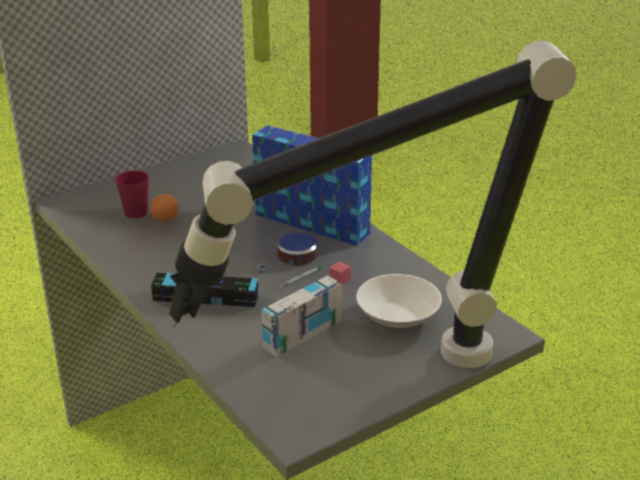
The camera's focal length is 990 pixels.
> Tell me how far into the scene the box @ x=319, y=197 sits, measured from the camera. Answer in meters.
2.13m
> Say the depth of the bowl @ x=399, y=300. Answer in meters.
1.95m
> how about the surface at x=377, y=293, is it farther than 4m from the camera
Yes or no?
No
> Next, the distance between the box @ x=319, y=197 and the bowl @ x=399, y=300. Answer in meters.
0.32m
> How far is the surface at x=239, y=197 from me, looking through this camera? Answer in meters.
1.48m
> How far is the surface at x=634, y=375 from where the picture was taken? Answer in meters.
2.85m
